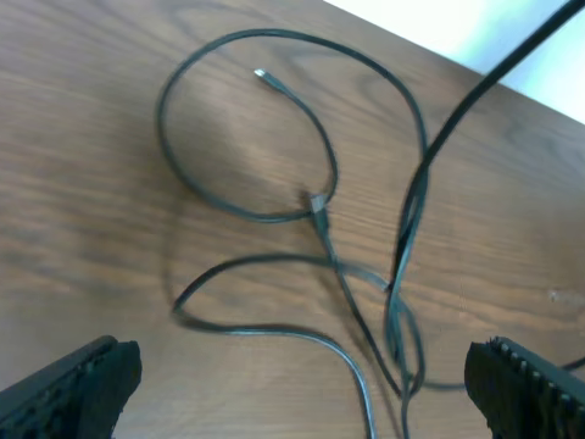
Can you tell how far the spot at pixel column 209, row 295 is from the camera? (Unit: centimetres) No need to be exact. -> 28 cm
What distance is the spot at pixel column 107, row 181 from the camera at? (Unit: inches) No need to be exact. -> 11 in
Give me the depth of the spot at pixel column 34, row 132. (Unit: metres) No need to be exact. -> 0.26 m
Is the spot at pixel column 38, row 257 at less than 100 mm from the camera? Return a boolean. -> False
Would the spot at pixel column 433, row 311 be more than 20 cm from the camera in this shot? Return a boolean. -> True
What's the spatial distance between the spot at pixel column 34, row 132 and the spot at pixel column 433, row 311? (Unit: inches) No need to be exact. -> 14 in
